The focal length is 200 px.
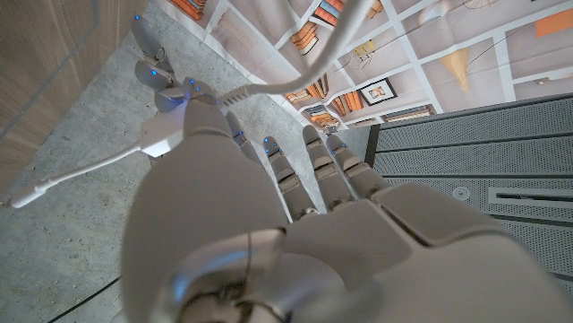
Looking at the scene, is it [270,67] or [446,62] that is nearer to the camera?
[446,62]

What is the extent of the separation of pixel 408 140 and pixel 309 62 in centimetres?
109.3

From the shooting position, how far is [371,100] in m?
0.743

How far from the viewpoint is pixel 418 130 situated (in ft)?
4.549

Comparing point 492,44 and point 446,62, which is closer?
point 492,44

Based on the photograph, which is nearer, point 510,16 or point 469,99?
point 510,16

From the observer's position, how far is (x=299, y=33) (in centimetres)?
59.0

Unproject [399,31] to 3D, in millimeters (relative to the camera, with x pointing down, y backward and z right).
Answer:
(-309, -499, 294)

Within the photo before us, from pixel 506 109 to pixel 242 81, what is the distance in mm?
1422

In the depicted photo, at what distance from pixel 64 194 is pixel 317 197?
1.058 m

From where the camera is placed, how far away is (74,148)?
0.568 metres

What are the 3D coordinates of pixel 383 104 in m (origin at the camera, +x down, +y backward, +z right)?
(-0.210, -0.735, 0.374)

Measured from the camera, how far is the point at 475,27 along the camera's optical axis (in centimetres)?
43.4

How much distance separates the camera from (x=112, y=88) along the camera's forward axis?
0.624 meters

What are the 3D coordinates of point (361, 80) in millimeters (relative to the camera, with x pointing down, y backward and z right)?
(-268, -677, 268)

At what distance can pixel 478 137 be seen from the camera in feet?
3.721

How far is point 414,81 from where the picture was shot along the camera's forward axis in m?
0.603

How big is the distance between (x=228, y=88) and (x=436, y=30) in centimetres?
71.7

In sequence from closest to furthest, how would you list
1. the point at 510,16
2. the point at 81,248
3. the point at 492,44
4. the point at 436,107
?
1. the point at 510,16
2. the point at 492,44
3. the point at 81,248
4. the point at 436,107

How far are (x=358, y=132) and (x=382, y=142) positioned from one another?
196mm

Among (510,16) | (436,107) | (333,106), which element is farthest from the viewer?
(333,106)

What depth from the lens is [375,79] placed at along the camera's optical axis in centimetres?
65.1

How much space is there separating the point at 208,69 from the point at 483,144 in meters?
1.471
